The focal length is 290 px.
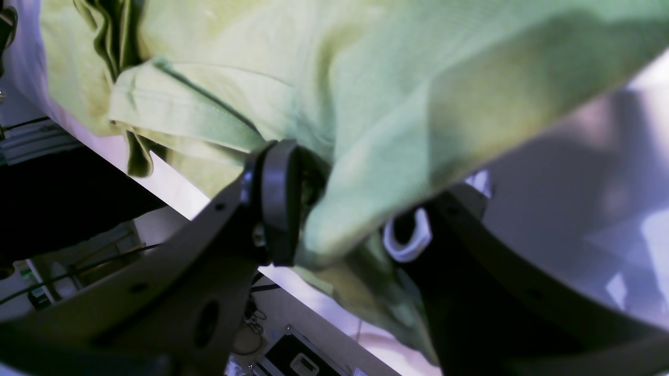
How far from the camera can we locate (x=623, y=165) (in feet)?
0.242

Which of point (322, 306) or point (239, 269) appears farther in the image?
point (322, 306)

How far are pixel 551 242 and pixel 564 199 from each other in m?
0.016

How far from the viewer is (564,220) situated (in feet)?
0.284

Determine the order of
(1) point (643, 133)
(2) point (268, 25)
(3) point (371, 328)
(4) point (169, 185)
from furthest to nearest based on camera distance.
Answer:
(4) point (169, 185) > (3) point (371, 328) > (2) point (268, 25) > (1) point (643, 133)

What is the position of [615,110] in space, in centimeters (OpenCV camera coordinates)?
(7.0, -1.9, 7.0)

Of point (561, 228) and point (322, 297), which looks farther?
point (322, 297)

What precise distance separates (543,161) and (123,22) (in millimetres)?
222

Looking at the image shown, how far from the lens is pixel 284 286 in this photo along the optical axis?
0.659 feet

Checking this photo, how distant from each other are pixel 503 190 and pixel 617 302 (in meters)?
0.047

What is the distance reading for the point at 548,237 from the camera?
0.299 feet

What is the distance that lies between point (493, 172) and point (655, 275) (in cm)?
5.1

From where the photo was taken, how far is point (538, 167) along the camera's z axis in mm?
85

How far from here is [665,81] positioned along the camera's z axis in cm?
6.3

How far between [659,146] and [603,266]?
0.038m

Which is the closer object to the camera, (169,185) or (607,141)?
(607,141)

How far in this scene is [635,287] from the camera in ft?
0.269

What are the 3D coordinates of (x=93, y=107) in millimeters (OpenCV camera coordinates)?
(-184, -62, 216)

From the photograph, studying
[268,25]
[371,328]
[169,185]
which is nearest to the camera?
[268,25]

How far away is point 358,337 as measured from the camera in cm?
17.4

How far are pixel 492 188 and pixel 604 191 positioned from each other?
28 mm

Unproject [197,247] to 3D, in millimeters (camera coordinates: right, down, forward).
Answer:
(-32, 14, 68)

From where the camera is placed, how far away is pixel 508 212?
9.5 cm
